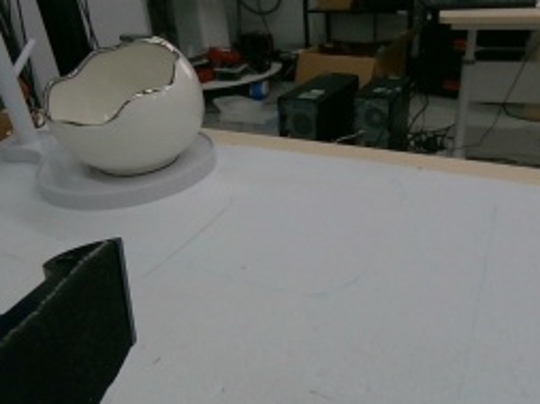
1. Give me the width of the bowl at (99,92), please. Answer in a sentence.
The bowl at (99,92) measures 12.7 cm across.
2. please estimate depth for the bowl at (99,92)
Answer in a sentence.
The bowl at (99,92) is at a depth of 44.5 cm.
